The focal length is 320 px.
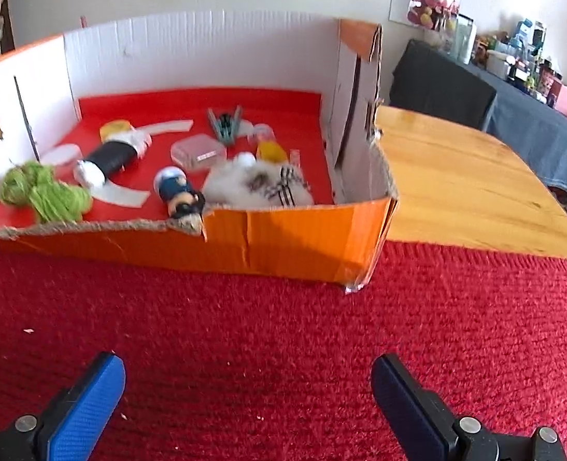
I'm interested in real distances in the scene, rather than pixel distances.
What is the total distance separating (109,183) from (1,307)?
0.375 ft

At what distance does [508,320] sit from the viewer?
0.15 meters

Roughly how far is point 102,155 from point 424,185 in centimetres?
25.3

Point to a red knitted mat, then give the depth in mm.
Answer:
[249, 351], 126 mm

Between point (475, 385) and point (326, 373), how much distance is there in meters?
0.08

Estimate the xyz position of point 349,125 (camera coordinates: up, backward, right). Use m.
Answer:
(0.073, -0.213, 0.047)

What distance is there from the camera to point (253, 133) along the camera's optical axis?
236 millimetres

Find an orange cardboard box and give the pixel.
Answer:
(290, 242)

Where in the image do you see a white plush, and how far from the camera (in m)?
(259, 183), 0.179 m

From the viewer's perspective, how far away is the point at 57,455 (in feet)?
0.15

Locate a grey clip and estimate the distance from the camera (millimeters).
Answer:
(225,123), 263 millimeters

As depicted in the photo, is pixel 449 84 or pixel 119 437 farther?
pixel 449 84

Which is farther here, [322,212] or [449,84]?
[449,84]

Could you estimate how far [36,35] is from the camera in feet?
3.13

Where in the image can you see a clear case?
[198, 150]

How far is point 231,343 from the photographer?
128 mm

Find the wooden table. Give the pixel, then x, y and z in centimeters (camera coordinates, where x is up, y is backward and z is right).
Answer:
[466,185], at (4.6, -26.7, 17.4)

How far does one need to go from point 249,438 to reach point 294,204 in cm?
11.2

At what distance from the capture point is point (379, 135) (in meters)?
0.17

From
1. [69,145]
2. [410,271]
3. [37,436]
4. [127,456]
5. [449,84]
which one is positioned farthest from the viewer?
[449,84]

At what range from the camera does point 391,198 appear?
123 mm

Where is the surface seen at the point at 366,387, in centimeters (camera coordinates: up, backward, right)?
(-6.4, -11.9, 3.6)

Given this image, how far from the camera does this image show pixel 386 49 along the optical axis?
1097mm
